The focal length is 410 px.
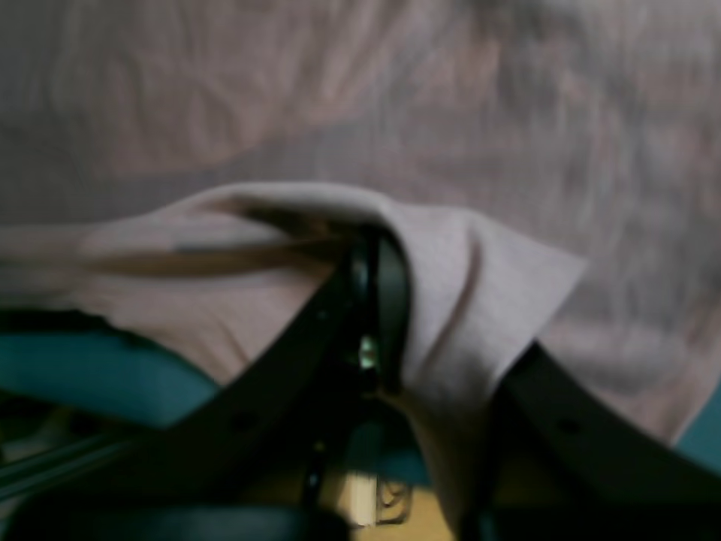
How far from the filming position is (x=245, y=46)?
6.99 inches

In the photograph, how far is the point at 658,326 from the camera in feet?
0.38

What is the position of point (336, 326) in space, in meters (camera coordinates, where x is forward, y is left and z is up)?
(0.084, 0.005, -0.011)

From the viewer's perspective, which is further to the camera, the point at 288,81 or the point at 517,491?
the point at 288,81

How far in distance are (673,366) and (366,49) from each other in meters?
0.15

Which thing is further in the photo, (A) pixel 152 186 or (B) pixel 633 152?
(A) pixel 152 186

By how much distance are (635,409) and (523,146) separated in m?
0.09

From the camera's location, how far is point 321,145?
16.3 cm

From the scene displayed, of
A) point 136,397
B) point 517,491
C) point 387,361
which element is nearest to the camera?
point 517,491

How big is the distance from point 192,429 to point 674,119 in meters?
0.14

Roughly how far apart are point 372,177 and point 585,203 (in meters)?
0.07

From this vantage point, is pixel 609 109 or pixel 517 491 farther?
pixel 609 109

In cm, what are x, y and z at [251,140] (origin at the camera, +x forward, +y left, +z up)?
(17.6, 4.4, 5.4)

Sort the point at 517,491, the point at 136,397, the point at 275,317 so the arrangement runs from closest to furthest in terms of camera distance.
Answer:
the point at 517,491 → the point at 275,317 → the point at 136,397

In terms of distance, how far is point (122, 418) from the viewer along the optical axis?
0.20 m

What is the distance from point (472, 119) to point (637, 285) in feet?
0.25

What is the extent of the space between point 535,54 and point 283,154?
99mm

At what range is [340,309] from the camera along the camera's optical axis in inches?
3.51

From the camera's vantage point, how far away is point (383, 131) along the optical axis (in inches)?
6.05

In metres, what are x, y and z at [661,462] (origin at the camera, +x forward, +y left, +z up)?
(0.047, -0.038, -0.024)

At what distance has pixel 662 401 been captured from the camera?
11.6cm

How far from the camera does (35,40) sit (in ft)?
0.74

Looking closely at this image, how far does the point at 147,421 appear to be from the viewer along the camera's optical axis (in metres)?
0.20
